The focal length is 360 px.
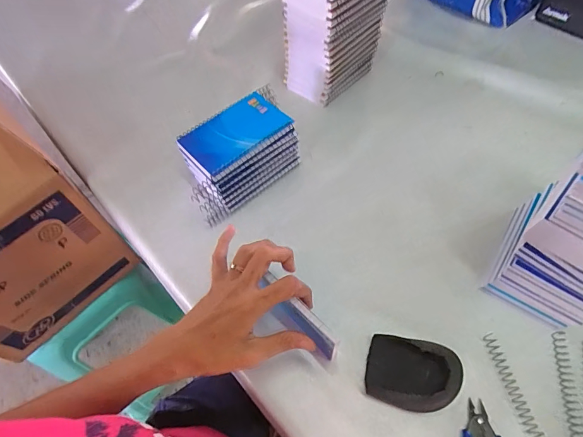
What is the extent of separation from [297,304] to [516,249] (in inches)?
8.78

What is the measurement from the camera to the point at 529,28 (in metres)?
0.627

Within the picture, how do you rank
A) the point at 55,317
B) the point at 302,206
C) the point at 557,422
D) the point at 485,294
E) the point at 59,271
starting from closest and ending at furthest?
1. the point at 557,422
2. the point at 485,294
3. the point at 302,206
4. the point at 59,271
5. the point at 55,317

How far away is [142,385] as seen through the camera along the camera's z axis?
31.8 centimetres

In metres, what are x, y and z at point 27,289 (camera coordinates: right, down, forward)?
(-0.401, 0.108, 0.532)

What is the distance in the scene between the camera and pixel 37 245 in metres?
0.506

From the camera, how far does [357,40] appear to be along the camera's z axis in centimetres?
52.4

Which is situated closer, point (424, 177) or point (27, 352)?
point (424, 177)

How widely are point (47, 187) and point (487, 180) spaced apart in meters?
0.582

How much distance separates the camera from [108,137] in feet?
1.843

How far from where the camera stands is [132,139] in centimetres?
56.0

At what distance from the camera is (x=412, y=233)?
1.517 ft

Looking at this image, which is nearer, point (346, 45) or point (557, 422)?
point (557, 422)

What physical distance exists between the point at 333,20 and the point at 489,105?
0.273 metres

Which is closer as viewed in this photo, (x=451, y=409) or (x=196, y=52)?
(x=451, y=409)

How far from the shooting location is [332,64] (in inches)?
20.43

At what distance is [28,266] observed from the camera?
51.2 cm

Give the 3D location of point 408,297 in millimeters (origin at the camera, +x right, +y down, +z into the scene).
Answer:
(135, 91, 425)

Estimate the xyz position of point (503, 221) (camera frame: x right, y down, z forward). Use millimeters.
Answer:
(258, 4, 458)

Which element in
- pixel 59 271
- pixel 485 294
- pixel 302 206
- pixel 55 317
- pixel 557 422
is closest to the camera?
pixel 557 422

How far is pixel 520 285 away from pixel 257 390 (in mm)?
290

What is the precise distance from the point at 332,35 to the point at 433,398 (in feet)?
1.424

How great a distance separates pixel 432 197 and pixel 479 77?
0.799 feet
